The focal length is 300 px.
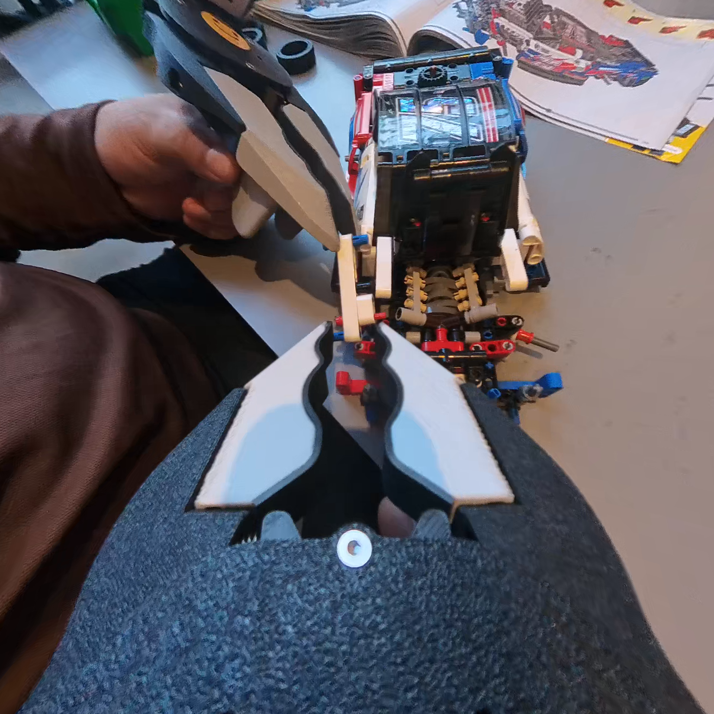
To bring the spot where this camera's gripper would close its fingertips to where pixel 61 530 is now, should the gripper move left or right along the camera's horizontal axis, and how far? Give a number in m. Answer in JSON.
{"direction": "left", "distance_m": 0.148}

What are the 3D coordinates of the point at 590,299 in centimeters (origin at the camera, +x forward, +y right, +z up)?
(19.5, 15.2, 3.8)

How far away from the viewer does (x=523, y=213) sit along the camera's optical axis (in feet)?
0.533

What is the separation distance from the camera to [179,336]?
0.989 feet

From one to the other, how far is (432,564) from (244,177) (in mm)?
189

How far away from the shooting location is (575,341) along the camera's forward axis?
0.606 feet

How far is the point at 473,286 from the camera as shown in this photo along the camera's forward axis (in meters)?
0.166

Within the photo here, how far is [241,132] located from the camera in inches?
5.33

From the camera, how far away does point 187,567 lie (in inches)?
2.06

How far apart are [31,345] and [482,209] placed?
0.263 meters

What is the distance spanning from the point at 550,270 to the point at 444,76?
156mm

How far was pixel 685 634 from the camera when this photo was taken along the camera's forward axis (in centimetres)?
13.0

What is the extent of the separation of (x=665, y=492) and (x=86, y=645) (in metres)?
0.223

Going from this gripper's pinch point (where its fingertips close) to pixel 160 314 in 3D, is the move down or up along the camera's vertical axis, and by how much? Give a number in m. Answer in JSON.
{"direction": "up", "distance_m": 0.036}

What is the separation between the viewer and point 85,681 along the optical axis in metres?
0.038

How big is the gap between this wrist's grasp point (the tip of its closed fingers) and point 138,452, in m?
0.167

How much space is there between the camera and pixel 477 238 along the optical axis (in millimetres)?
153

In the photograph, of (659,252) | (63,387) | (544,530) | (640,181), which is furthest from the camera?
(640,181)

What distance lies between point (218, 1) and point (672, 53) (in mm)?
392

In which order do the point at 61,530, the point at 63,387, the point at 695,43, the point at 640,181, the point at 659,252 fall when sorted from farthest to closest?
the point at 695,43
the point at 640,181
the point at 659,252
the point at 63,387
the point at 61,530

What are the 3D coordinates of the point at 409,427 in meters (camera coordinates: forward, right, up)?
(0.081, 0.014, -0.019)

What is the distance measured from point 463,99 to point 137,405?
0.281 metres

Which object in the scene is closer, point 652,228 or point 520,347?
point 520,347

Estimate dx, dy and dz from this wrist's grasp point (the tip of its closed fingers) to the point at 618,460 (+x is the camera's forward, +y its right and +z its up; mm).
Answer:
(5, 138, -69)

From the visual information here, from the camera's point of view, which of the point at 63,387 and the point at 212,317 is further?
the point at 212,317

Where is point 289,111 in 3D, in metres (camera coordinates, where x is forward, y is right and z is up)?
(0.170, -0.039, 0.140)

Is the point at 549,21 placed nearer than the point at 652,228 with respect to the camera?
No
